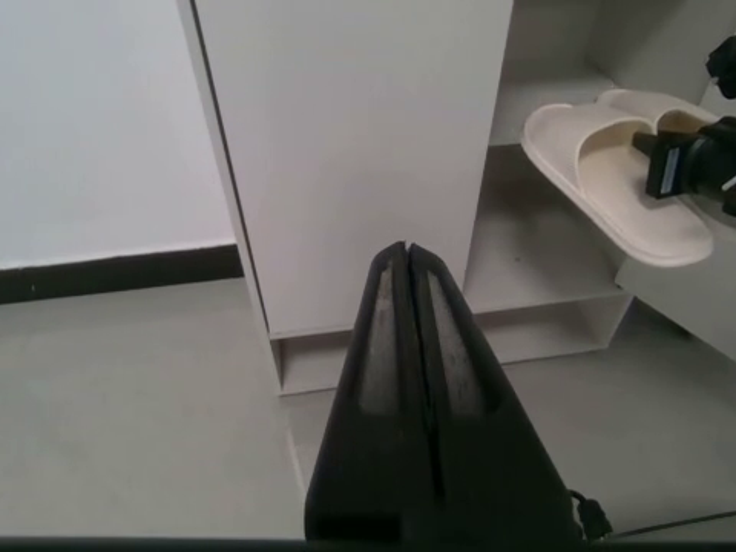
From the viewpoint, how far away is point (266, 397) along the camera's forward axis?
2.504 ft

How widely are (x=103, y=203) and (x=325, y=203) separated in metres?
0.468

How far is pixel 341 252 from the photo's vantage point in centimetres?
58.1

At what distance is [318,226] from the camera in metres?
0.549

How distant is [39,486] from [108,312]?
0.987 ft

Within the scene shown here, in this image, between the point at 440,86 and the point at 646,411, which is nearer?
the point at 440,86

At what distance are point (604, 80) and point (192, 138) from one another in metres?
0.611

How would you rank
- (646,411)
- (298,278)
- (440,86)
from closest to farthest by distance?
(440,86)
(298,278)
(646,411)

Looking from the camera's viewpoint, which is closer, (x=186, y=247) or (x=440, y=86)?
(x=440, y=86)

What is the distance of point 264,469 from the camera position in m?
0.688

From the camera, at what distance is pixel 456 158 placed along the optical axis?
20.77 inches

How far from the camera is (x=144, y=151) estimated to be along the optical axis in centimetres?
75.6

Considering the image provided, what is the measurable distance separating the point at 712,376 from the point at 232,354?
2.546ft

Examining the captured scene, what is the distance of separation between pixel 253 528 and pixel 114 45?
66.0cm

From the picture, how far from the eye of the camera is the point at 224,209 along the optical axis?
2.781ft

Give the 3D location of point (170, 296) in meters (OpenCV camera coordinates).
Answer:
(-0.354, 0.037, 0.886)

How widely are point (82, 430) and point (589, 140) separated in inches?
30.32

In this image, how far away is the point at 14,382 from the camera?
776 mm

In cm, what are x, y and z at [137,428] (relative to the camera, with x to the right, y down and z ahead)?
(-34.4, 22.6, 72.9)

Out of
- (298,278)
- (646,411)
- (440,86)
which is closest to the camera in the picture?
(440,86)

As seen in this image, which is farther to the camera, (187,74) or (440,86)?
(187,74)

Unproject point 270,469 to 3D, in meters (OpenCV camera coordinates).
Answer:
(-0.137, 0.270, 0.689)

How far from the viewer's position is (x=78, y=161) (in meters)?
0.749
